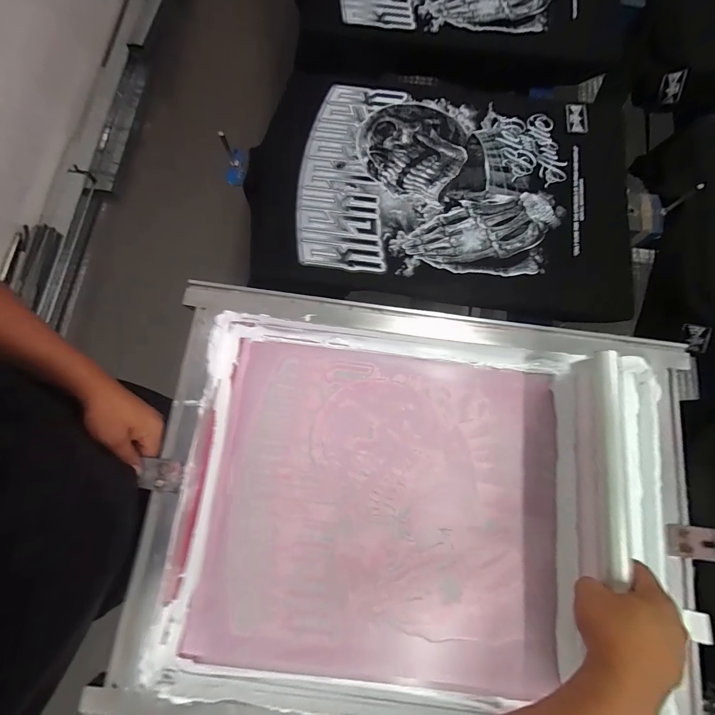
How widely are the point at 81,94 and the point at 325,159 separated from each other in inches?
63.24

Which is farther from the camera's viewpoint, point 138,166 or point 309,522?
point 138,166

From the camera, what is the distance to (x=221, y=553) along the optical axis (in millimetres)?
441

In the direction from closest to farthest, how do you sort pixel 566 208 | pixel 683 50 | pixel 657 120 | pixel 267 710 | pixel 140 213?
1. pixel 267 710
2. pixel 566 208
3. pixel 683 50
4. pixel 657 120
5. pixel 140 213

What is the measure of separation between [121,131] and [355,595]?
77.49 inches

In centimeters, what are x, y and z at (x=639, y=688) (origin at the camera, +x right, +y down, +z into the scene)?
(21.0, 24.6, 25.5)

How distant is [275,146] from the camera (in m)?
0.59

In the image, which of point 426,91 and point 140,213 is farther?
point 140,213

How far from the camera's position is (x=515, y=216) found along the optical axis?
1.864 ft

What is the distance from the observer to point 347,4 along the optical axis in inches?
26.13

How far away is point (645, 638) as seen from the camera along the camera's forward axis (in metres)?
0.28

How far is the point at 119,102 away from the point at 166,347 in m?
1.10

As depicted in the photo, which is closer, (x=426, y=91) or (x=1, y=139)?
(x=426, y=91)

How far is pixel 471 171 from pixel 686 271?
381 millimetres

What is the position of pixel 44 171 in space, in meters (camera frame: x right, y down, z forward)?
(-1.236, -0.734, 1.357)

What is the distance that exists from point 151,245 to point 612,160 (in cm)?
175.7

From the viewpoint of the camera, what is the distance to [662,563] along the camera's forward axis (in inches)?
16.86

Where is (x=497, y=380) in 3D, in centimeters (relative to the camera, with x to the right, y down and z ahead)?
(20.4, 3.3, 50.2)

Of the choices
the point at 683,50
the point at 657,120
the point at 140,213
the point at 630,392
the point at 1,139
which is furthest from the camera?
the point at 140,213

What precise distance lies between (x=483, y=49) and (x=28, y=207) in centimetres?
165.8

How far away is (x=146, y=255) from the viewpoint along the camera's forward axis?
162.1 centimetres

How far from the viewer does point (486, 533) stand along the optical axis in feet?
1.50

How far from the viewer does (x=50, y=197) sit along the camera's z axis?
138.0cm
